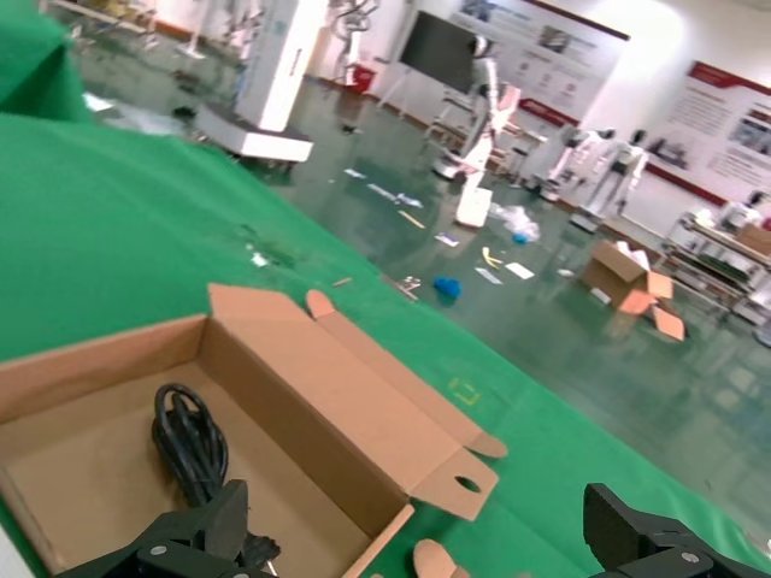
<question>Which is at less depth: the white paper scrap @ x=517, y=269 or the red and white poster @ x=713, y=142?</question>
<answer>The white paper scrap</answer>
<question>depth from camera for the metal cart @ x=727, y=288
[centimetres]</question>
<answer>553.2cm</answer>
